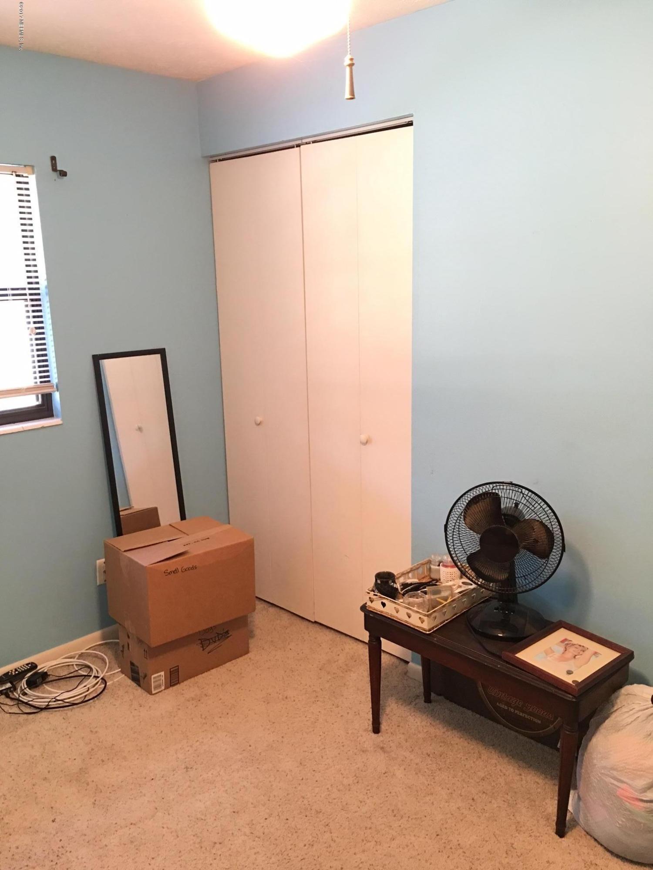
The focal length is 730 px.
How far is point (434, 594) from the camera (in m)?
2.466
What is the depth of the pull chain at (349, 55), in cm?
111.9
